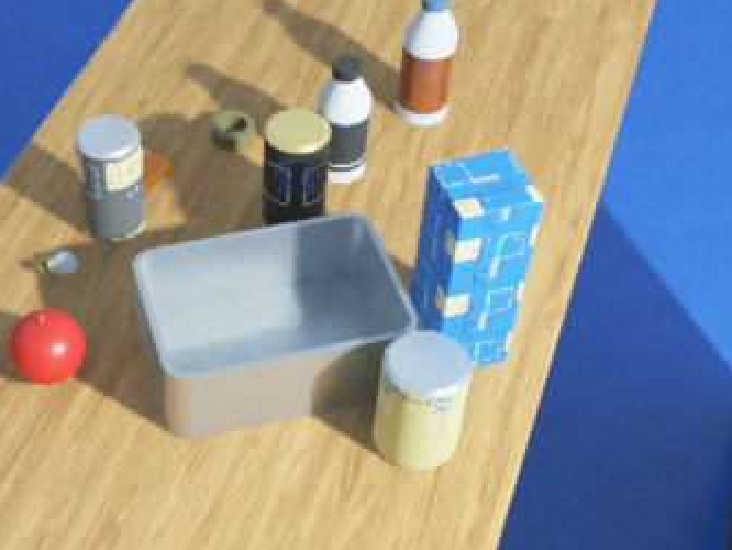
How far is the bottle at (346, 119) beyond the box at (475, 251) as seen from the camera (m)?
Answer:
0.23 m.
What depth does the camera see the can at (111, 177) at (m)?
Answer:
1.28 m.
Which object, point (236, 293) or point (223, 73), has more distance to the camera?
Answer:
Point (223, 73).
